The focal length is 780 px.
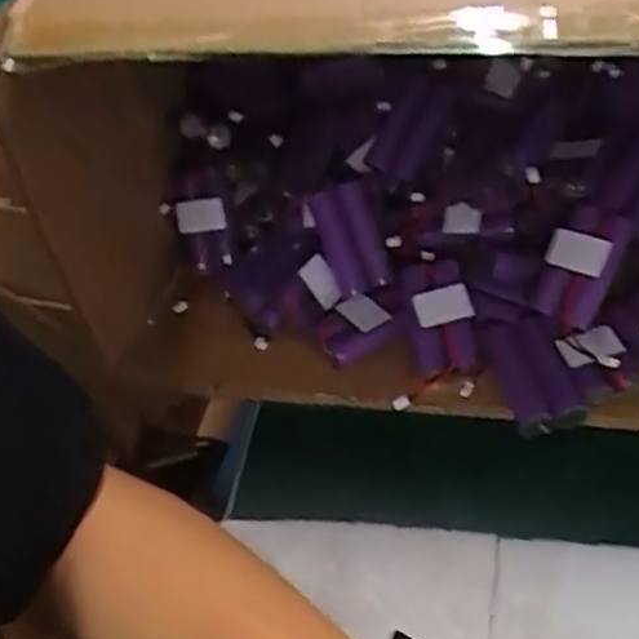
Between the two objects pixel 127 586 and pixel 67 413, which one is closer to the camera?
pixel 127 586

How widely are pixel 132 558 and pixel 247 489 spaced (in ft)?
0.460

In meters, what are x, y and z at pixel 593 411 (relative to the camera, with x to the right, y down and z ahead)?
(0.146, 0.049, 0.413)

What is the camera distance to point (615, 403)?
0.411 m

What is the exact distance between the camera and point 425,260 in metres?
0.472

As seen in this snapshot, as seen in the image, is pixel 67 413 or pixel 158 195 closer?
pixel 67 413

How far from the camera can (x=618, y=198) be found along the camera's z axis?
431 millimetres

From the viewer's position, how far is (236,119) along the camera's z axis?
1.613 ft

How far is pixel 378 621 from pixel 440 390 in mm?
135

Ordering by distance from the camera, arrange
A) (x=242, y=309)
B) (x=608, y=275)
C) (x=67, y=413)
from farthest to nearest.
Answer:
(x=242, y=309) → (x=608, y=275) → (x=67, y=413)

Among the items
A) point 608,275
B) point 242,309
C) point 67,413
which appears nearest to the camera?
point 67,413

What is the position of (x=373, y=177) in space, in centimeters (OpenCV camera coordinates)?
(3.4, -8.9, 49.1)

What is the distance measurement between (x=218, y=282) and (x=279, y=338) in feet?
0.244

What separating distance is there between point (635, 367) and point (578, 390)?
0.114ft

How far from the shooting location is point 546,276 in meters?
0.435

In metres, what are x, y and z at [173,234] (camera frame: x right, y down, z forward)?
(-0.095, -0.056, 0.512)

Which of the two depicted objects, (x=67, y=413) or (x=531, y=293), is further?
(x=531, y=293)

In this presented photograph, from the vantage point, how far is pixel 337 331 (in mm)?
455

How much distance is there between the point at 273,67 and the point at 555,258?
0.731 feet

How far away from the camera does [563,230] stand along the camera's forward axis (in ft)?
1.400

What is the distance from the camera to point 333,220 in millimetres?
466

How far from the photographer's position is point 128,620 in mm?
308
